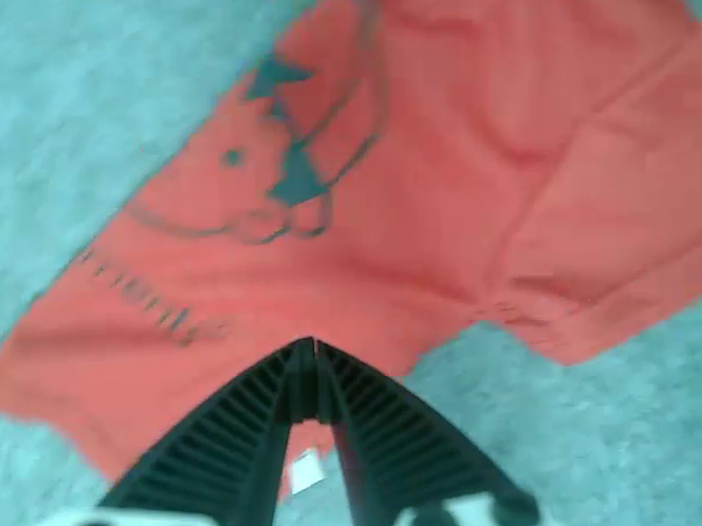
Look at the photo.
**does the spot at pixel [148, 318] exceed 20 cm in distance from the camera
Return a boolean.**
True

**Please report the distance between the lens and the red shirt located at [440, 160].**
22.2 cm

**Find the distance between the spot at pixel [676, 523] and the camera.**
24.2 cm

